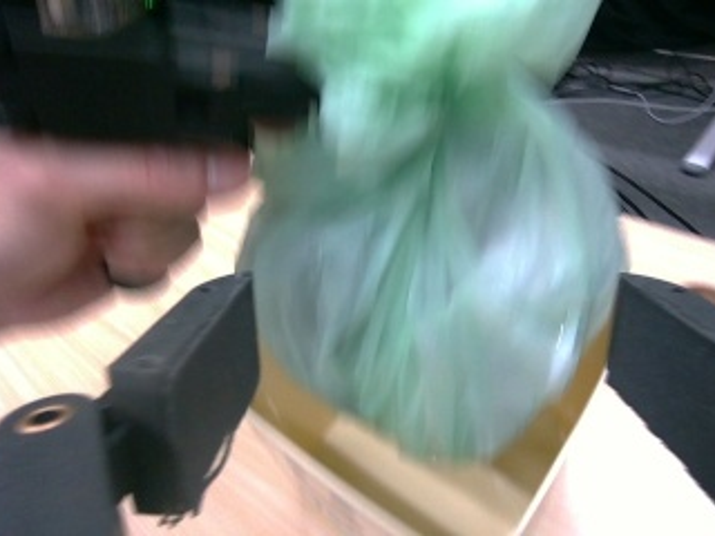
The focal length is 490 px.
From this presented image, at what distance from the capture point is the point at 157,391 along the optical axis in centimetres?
6.6

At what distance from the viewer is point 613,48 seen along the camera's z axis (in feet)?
6.419

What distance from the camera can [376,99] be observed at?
14.3cm

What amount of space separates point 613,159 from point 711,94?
0.552 meters

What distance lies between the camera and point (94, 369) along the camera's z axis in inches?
16.88

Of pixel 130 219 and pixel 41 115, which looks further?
pixel 130 219

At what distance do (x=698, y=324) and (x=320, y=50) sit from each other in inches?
4.70

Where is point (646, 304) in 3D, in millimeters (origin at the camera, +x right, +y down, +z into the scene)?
(52, 7, 84)

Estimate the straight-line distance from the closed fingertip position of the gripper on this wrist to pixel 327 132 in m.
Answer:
0.064

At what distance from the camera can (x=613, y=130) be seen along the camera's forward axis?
1.694m

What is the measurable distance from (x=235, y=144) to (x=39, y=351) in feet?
1.372

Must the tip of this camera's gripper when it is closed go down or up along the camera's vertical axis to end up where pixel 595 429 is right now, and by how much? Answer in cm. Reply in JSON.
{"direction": "down", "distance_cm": 10.4}

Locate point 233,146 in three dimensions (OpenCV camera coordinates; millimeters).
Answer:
(-35, -35, 140)

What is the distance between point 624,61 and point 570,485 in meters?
2.187

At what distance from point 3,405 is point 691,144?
1918mm

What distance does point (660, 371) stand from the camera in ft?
0.262

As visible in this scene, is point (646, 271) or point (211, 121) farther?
point (646, 271)

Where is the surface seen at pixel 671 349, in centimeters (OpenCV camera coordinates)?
(5.2, 1.4, 7.7)

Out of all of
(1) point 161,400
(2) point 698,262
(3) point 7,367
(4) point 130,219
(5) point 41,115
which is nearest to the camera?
(1) point 161,400

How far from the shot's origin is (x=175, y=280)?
0.495 metres

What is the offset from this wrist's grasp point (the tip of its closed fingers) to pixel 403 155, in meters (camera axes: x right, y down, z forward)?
(-0.002, -0.042, 0.040)

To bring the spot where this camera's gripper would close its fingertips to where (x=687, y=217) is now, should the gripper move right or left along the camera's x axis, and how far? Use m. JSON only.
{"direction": "right", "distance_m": 0.936}

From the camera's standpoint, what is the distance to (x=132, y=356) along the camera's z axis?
70 millimetres

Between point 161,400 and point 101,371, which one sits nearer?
point 161,400

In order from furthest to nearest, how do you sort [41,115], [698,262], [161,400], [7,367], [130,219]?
[7,367] → [698,262] → [130,219] → [41,115] → [161,400]

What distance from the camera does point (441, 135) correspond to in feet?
0.509

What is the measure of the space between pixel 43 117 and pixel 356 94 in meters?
0.082
